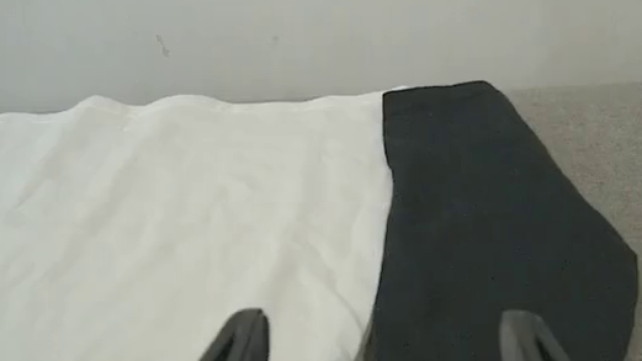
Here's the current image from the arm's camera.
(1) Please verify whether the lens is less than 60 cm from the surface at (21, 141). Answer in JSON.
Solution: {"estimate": true}
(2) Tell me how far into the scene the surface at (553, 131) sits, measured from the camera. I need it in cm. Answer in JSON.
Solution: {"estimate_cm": 37.5}
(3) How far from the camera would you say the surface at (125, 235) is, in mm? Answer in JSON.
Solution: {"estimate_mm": 327}
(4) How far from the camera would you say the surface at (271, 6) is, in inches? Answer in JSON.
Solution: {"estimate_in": 22.2}
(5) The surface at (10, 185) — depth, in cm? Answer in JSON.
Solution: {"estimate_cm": 38.8}
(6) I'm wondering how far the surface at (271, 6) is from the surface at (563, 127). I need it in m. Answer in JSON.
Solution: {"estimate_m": 0.293}
